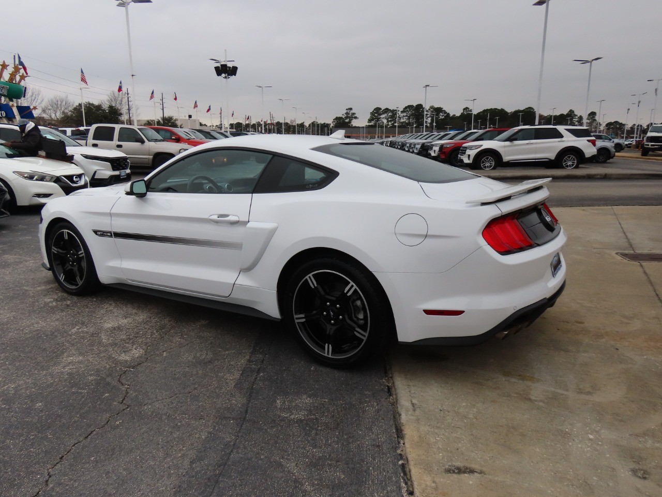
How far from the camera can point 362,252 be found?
9.53 ft

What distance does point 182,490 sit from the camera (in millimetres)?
2168

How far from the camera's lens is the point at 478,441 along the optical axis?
2467mm

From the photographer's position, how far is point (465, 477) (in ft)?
7.23

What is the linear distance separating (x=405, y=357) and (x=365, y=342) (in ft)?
1.64

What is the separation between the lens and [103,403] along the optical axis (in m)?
2.87

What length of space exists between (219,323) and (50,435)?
1663 millimetres

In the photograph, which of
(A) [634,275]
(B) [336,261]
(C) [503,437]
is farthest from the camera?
(A) [634,275]

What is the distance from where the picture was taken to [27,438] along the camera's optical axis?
8.32ft

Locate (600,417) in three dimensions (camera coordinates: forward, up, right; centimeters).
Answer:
(266, -90, 144)

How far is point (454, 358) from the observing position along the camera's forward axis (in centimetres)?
339

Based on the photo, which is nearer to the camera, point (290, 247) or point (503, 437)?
point (503, 437)

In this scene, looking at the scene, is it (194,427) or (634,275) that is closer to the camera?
(194,427)

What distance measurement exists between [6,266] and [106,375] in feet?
11.7

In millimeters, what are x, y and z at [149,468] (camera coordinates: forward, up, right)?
(2309, -1017, -840)

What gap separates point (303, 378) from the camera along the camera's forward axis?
3.16 meters

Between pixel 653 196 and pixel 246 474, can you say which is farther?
pixel 653 196

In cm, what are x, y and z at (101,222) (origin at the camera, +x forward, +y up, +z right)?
(426, 22, -196)

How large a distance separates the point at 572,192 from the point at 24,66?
37799 mm

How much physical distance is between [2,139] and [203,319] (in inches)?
391

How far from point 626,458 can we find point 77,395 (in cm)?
295

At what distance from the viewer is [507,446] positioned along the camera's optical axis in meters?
2.43

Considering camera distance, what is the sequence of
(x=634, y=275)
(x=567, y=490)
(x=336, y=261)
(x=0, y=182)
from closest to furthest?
1. (x=567, y=490)
2. (x=336, y=261)
3. (x=634, y=275)
4. (x=0, y=182)
